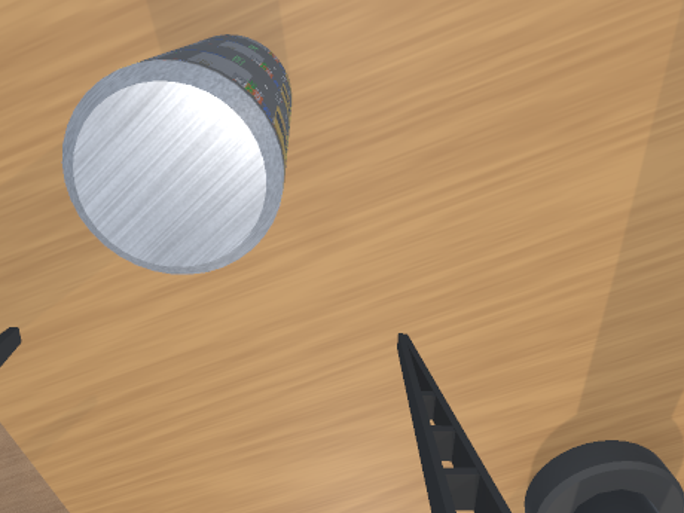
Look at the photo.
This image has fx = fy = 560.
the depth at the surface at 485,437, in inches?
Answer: 13.5in
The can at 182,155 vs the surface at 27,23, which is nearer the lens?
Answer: the can at 182,155
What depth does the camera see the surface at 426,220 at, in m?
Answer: 0.283m
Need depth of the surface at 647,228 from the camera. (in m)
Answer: 0.292m
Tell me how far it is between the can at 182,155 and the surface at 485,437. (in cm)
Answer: 28.0cm
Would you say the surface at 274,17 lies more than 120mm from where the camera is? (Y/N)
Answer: Y
